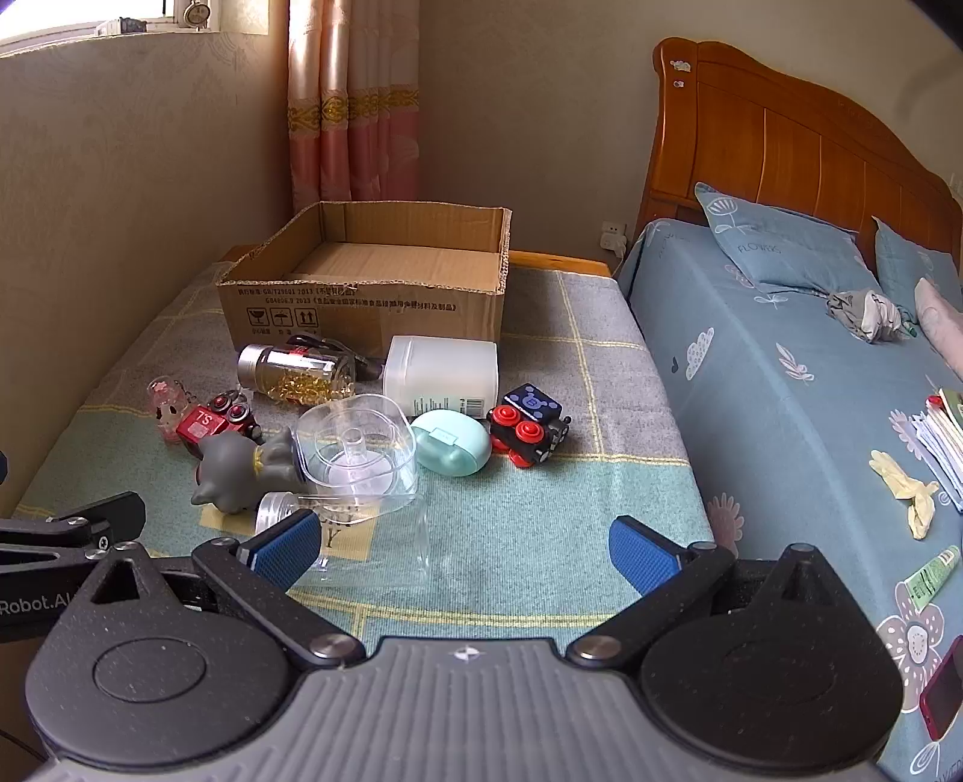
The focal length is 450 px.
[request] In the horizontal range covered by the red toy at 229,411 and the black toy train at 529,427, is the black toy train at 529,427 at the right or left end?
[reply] right
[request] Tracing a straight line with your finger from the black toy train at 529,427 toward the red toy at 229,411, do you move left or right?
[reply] left
